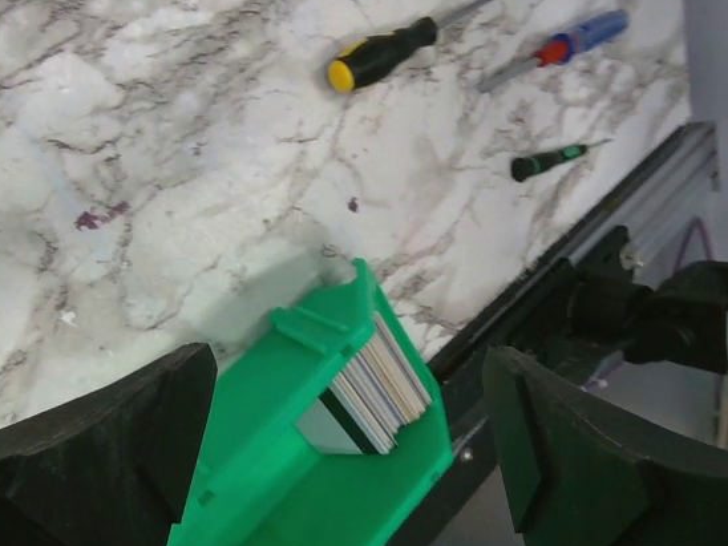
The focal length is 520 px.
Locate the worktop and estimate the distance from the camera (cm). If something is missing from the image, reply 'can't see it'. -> (x=140, y=166), 25.5 centimetres
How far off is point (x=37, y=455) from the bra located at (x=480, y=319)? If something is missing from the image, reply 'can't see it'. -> can't see it
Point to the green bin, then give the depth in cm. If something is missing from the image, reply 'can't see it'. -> (x=274, y=538), 31.5 centimetres
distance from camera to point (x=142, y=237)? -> Roughly 26.1 centimetres
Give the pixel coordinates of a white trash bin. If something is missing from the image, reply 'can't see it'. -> can't see it
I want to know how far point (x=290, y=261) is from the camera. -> Roughly 31.3 centimetres
